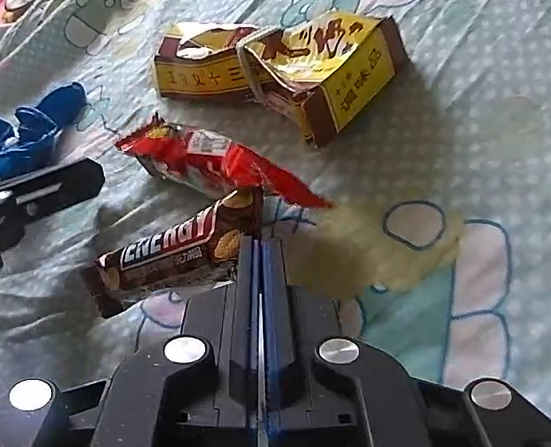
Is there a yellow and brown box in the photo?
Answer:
Yes, there is a yellow and brown box near the top.
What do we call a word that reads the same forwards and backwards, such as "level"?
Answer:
A word that reads the same in both directions is called a palindrome.
The brown bar wrapper at column 176, row 257 and the cloth at column 502, row 54: which one is nearer to the camera?
Answer:
the brown bar wrapper
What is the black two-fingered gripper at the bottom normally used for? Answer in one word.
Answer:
Grasping
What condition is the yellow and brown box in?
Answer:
The box is crushed and bent out of shape.
